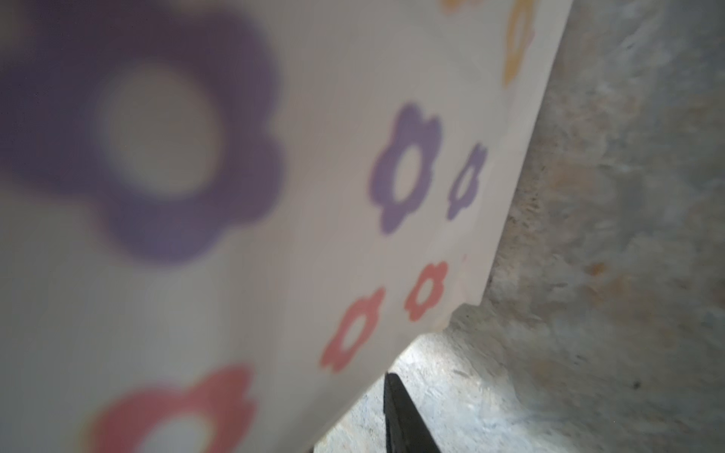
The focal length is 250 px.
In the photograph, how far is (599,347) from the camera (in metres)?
0.08

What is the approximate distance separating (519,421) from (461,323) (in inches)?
1.53

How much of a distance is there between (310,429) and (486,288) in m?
0.08

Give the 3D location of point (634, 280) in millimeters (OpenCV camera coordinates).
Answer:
(89, 10, 79)

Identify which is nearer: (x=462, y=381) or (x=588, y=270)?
(x=588, y=270)

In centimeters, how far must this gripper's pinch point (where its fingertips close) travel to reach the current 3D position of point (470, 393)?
5.7

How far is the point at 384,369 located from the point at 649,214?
0.305 ft

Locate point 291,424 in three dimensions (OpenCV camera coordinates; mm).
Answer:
(-15, 43, 65)

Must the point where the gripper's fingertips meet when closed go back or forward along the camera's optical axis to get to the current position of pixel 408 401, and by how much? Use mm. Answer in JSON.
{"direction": "back", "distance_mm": 20}

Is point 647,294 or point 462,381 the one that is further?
point 462,381

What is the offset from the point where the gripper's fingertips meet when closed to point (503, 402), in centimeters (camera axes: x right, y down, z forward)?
(6.4, 1.0, 0.8)

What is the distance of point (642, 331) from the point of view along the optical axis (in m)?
0.08

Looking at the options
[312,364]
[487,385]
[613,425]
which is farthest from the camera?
[487,385]

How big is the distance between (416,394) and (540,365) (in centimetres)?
5.7

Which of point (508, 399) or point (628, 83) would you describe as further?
point (508, 399)

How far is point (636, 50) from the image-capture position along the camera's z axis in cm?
7.7

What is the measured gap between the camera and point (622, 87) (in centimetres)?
7.9

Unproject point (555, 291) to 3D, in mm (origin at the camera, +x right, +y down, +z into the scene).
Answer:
(74, 16, 91)

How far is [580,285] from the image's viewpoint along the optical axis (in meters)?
0.09

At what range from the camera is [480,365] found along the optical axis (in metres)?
0.11

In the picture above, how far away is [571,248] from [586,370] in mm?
39

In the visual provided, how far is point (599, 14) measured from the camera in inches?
3.18

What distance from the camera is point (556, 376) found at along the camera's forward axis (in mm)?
92

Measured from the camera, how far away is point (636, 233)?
78mm

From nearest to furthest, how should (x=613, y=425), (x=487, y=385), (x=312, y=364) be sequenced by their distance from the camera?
1. (x=312, y=364)
2. (x=613, y=425)
3. (x=487, y=385)

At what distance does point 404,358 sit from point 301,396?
0.08 m
